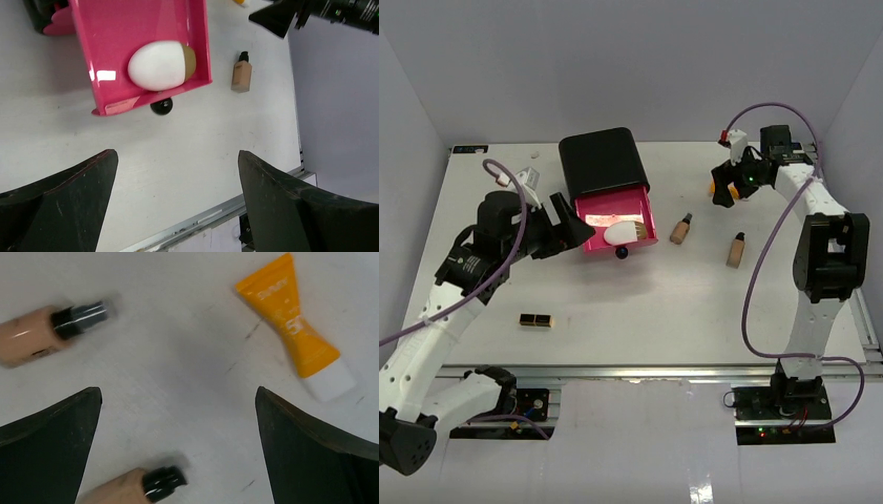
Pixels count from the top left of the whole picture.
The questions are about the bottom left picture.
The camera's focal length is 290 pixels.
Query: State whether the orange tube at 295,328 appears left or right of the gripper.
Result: Going by the photo, right.
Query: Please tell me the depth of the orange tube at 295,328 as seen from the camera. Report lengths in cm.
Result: It's roughly 20.5 centimetres from the lens.
